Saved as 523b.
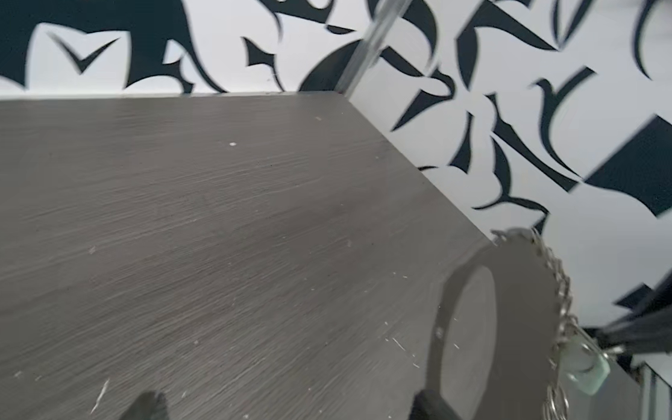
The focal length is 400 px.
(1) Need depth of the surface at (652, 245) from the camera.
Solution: 71.5 centimeters
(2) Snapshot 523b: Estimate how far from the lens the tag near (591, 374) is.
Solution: 23.4 centimeters
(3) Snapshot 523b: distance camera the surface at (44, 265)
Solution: 31.5 centimeters
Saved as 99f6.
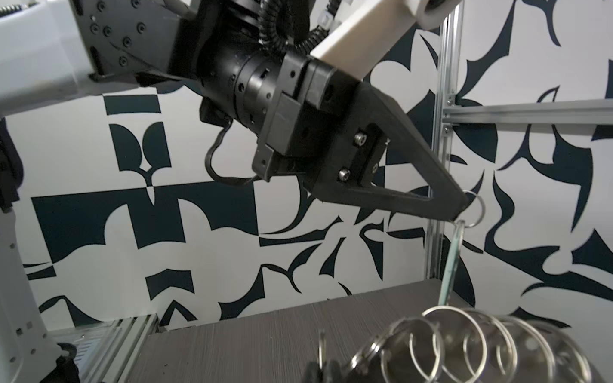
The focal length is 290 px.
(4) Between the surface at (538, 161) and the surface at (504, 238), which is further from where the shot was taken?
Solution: the surface at (504, 238)
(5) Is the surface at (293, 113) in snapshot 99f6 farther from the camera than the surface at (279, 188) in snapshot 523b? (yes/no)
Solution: no
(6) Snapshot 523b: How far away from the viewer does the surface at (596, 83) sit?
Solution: 70.6 centimeters
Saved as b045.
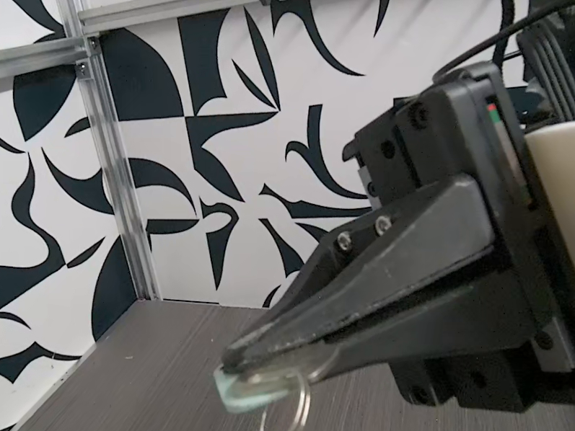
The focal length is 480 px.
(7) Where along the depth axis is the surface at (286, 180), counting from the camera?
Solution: 78.5 centimeters
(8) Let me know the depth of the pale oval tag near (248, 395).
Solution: 11.8 centimeters
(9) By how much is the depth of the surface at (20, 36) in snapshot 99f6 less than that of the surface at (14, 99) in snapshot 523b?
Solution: 17.8 centimeters
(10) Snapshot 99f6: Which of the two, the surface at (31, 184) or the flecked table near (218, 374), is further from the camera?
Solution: the surface at (31, 184)
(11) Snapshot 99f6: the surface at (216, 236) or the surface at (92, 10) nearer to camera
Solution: the surface at (92, 10)
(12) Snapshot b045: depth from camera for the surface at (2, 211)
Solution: 64.1 centimeters
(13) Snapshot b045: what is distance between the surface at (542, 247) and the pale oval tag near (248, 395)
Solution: 9.5 centimeters
